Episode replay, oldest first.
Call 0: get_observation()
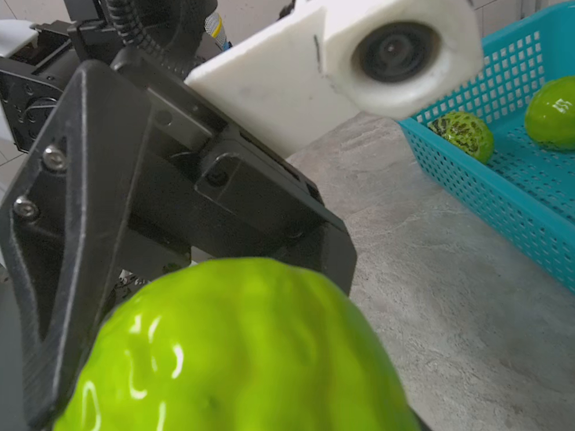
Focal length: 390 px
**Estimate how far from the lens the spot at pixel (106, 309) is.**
Around 9.1 cm

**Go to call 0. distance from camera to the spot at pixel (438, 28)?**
Around 9.2 cm

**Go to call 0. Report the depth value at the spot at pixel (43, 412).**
Around 7.4 cm

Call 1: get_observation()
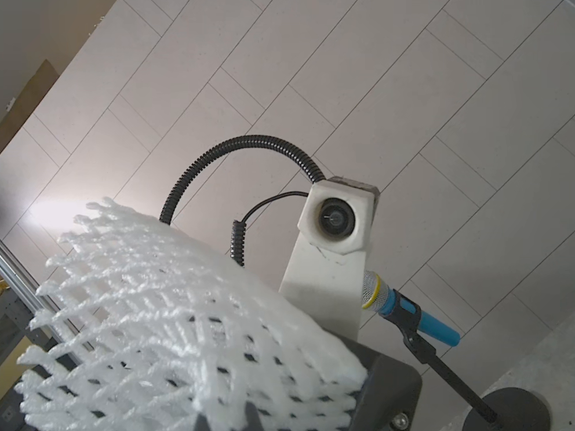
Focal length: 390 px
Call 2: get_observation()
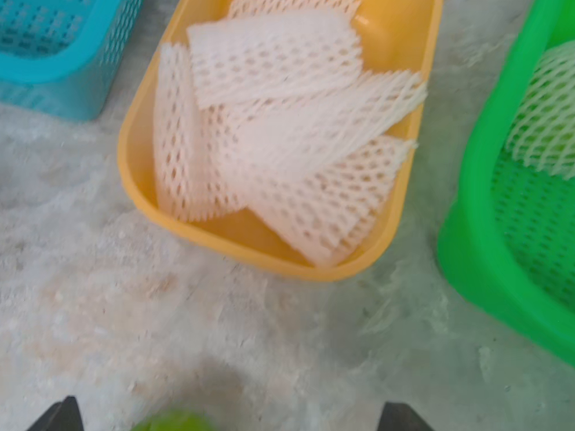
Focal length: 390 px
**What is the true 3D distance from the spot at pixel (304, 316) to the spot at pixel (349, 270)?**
Around 7.1 cm

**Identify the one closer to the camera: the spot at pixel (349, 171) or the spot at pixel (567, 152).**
The spot at pixel (349, 171)

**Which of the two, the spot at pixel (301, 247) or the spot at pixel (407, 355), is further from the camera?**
The spot at pixel (407, 355)

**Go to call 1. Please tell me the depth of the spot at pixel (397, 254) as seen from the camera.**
Around 73.4 cm

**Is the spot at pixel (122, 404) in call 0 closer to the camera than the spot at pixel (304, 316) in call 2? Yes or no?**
Yes

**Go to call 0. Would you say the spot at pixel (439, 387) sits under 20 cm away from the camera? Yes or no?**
No

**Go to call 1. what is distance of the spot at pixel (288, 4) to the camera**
Around 71.5 cm

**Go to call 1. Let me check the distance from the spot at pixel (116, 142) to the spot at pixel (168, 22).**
Around 25.2 cm

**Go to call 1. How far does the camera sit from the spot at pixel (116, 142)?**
Around 76.5 cm

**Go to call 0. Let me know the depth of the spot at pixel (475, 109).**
Around 54.2 cm

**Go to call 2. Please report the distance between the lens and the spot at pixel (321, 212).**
Around 22.6 cm

